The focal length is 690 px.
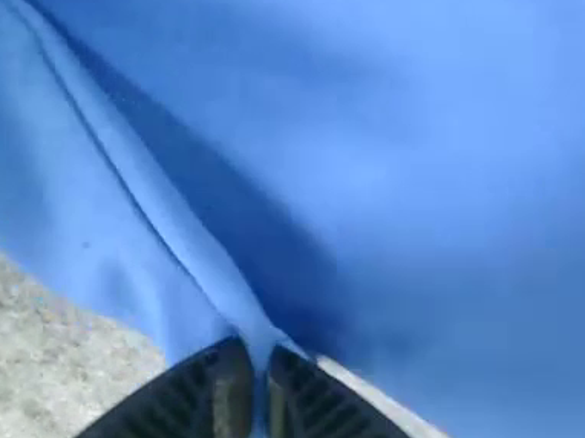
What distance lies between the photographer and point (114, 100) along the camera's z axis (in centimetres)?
13.8

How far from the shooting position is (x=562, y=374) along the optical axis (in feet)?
0.511

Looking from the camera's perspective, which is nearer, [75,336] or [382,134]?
[382,134]

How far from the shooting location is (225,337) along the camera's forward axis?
0.144m

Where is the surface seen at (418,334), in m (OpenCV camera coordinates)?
(0.029, 0.026, 0.156)

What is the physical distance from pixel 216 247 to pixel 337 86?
4.2cm

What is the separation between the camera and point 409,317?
0.506ft

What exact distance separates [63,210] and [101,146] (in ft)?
0.054

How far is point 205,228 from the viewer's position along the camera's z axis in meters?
0.148

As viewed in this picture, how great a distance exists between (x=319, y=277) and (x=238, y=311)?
0.066 ft

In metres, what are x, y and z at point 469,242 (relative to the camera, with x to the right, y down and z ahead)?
(0.037, 0.005, 0.144)

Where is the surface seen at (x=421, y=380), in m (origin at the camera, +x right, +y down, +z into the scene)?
(0.031, 0.038, 0.161)

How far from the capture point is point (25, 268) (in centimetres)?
15.4

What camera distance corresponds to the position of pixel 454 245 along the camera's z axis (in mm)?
145

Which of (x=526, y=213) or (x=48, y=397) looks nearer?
(x=526, y=213)

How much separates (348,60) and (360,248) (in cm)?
4.0

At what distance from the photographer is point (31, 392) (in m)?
0.185

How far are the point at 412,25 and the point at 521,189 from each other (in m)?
0.040

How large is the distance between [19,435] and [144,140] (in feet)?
0.338

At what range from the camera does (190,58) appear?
134mm
